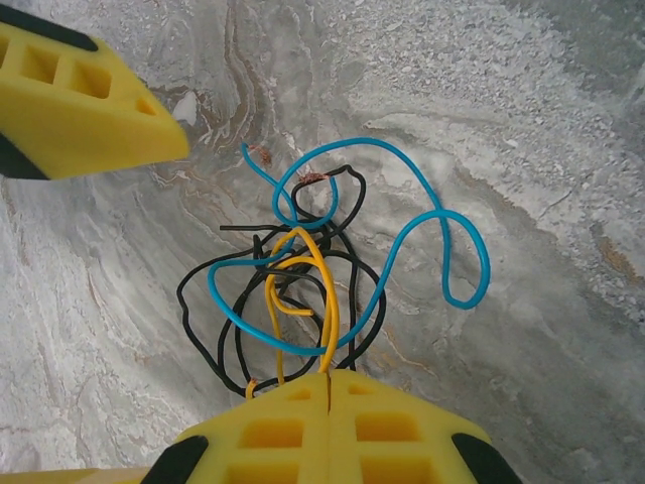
The picture puts the spot at pixel <30, 196> at a depth of 281 mm.
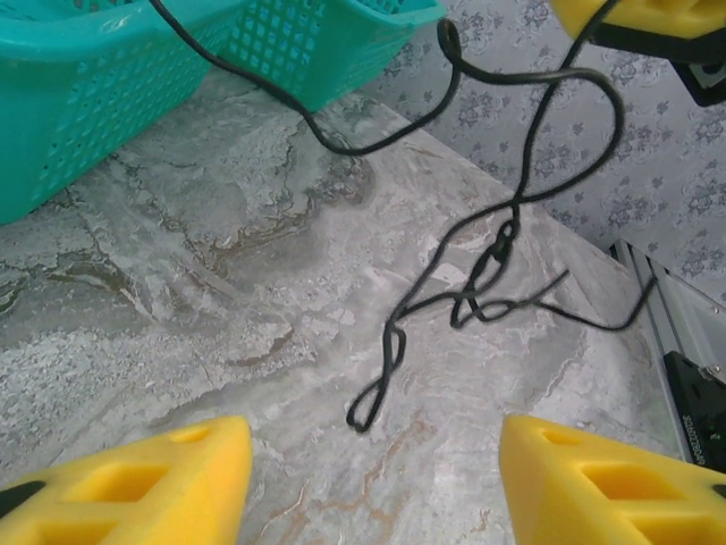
The picture puts the spot at pixel <39, 397> at a depth of 152 mm.
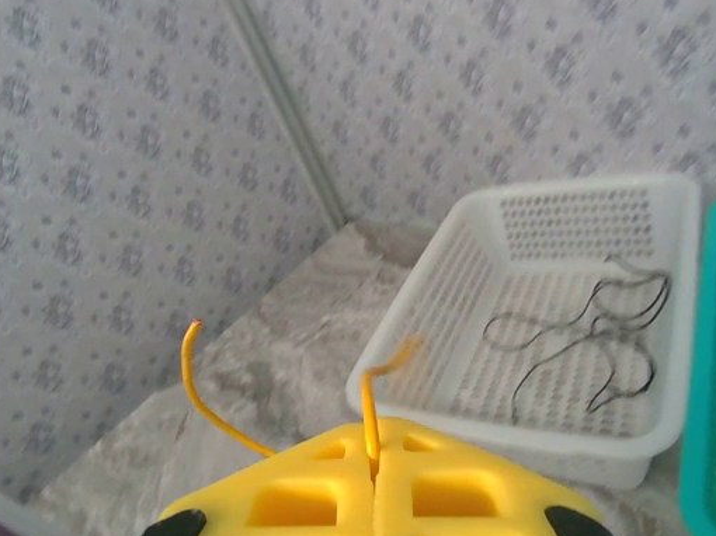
The picture puts the spot at pixel <96, 72> at a depth of 726 mm.
